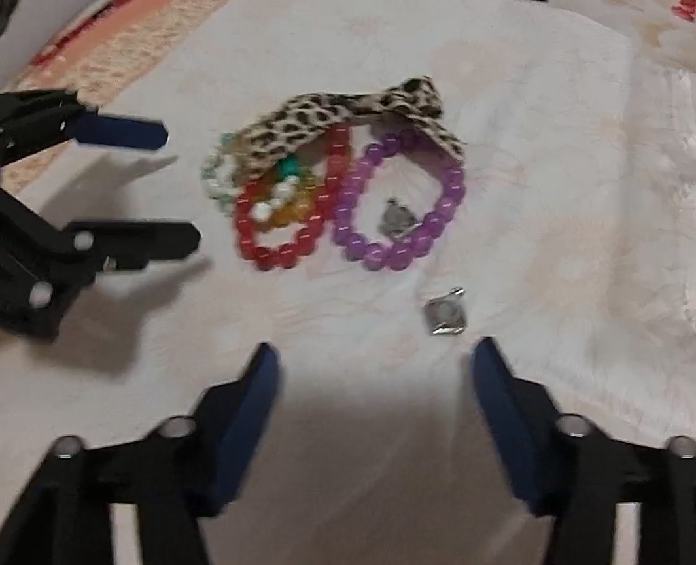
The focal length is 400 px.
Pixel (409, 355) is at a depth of 139 mm.
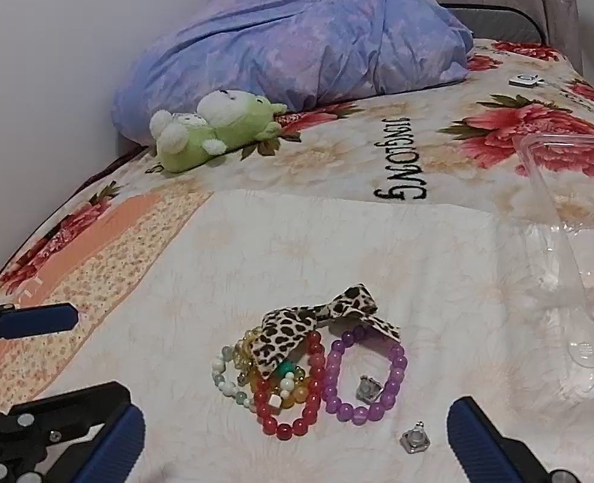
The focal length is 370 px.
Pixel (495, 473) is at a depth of 68 mm.
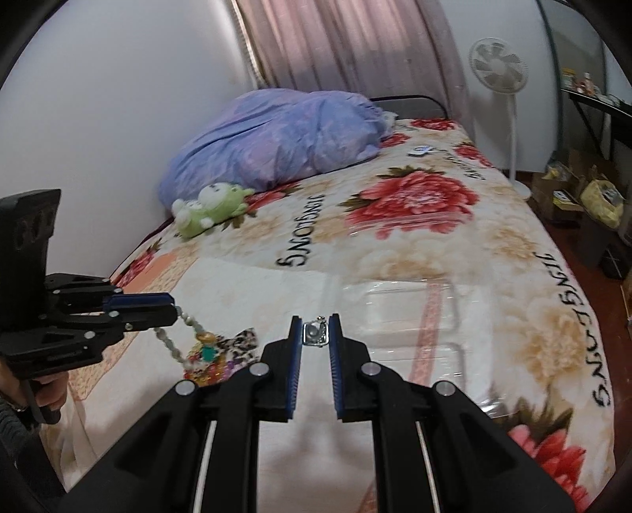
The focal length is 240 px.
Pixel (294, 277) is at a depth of 362 mm.
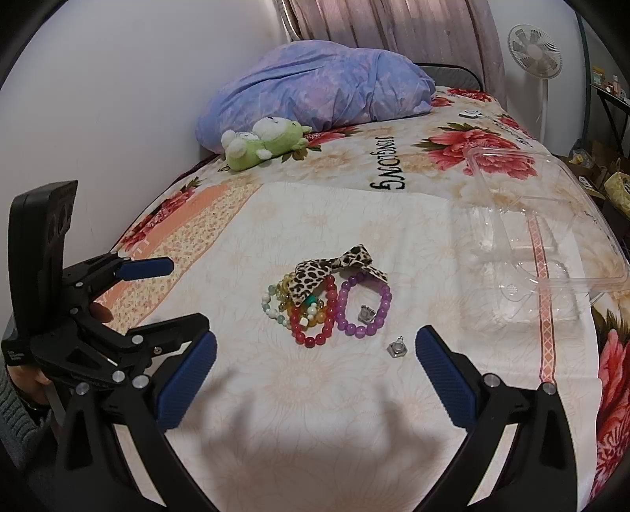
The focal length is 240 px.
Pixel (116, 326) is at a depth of 274 mm.
